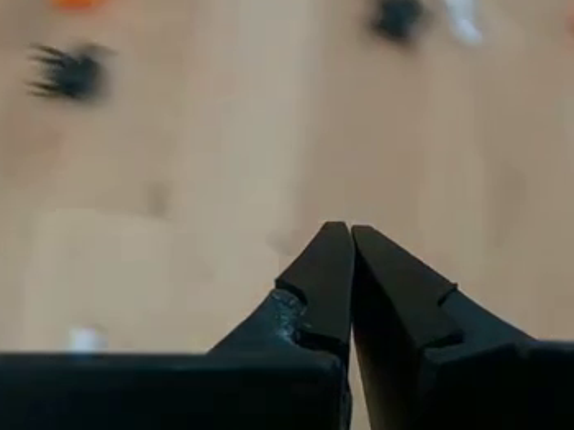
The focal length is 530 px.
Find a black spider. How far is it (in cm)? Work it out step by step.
Pixel: (71, 68)
Endpoints: (44, 70), (103, 72)
Size in pixels = sqrt((103 - 44)^2 + (72 - 70)^2) = 59 px
Actual size: about 2.3 cm
Distance = focal length * actual size / size in pixels = 530 * 2.3 / 59 = 20.7 cm
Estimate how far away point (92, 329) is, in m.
0.177
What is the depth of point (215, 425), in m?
0.035
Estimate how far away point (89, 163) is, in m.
0.195
